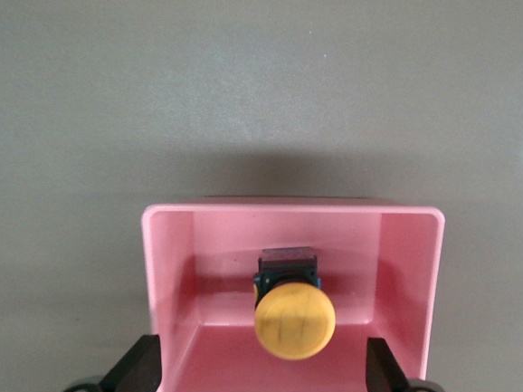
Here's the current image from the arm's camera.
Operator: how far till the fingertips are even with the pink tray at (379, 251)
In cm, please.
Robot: 8.3
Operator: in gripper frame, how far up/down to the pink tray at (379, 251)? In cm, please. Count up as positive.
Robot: 2.8
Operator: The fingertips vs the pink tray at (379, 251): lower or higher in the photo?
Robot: lower
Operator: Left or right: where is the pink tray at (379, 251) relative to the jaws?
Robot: right
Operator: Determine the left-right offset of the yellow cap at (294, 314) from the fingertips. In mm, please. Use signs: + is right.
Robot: 13
